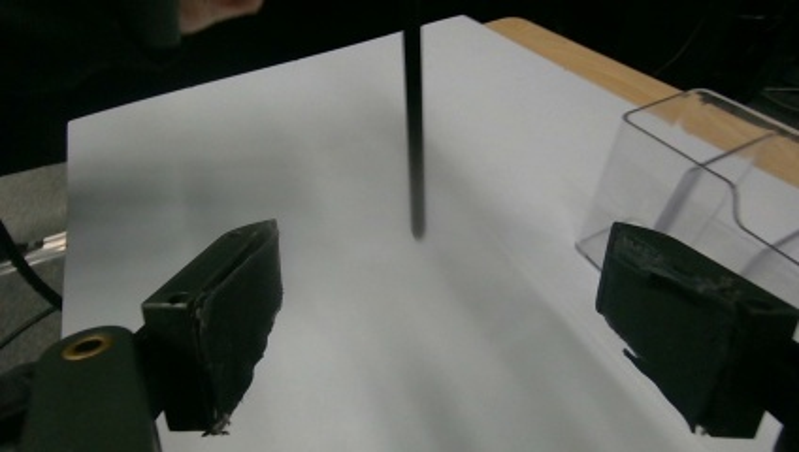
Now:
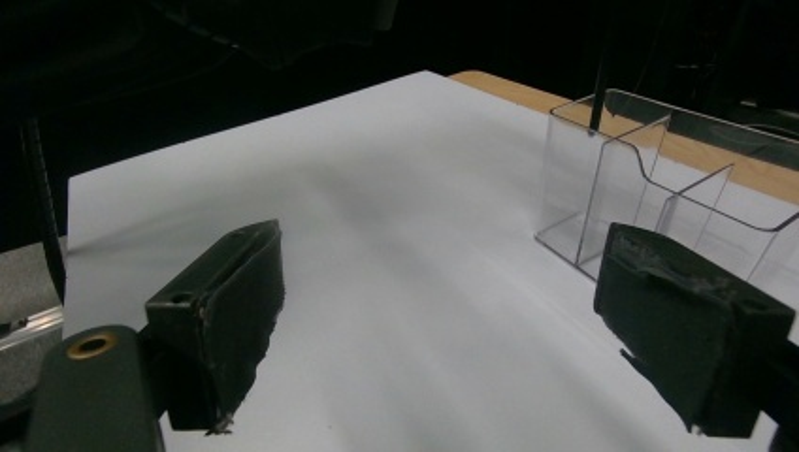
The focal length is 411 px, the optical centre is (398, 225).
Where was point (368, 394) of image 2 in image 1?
[378, 424]
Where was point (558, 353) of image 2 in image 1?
[591, 395]
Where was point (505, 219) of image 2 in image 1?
[542, 218]
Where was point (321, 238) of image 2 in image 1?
[335, 222]
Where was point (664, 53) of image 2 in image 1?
[729, 1]
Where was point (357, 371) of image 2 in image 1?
[367, 395]
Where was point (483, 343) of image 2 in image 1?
[508, 374]
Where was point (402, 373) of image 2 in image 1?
[416, 402]
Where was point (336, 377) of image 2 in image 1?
[344, 399]
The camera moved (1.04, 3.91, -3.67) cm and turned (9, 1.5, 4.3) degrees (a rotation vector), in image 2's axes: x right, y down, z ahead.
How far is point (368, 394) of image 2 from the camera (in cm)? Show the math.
In image 1: (378, 424)
Lens distortion: small
Corrected for the turn = (378, 424) rotated by (-9, -1.5, -4.3) degrees = (384, 513)
Disparity in y = 513 - 394 = 119 px
Pixels from centre = 513 - 225 = 288 px
Depth = (focal length * move down - pixels from centre * move ahead) / disparity = (411 * 3.91 - 288 * (-3.67)) / 119 = (1607.01 - (-1056.96)) / 119 = 2663.97 / 119 = 22.4 cm
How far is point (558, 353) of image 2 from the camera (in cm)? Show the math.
In image 1: (591, 395)
Lens distortion: small
Corrected for the turn = (591, 395) rotated by (-9, -1.5, -4.3) degrees = (608, 457)
Disparity in y = 457 - 353 = 104 px
Pixels from centre = 457 - 225 = 232 px
Depth = (focal length * move down - pixels from centre * move ahead) / disparity = (411 * 3.91 - 232 * (-3.67)) / 104 = (1607.01 - (-851.44)) / 104 = 2458.45 / 104 = 23.6 cm
